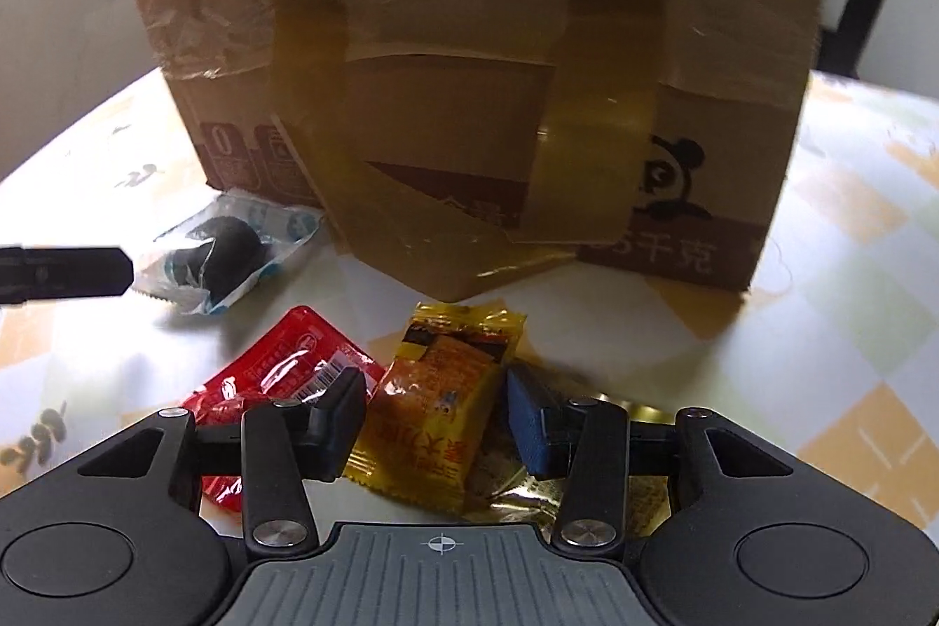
Does a leftward nudge carry the red packet seen at [302, 354] toward the centre or away from the centre of the image?
Answer:
away from the centre
Cutting the print down the middle and keeping only the right piece, would you still have most of the red packet seen at [302, 354]?
Answer:
no
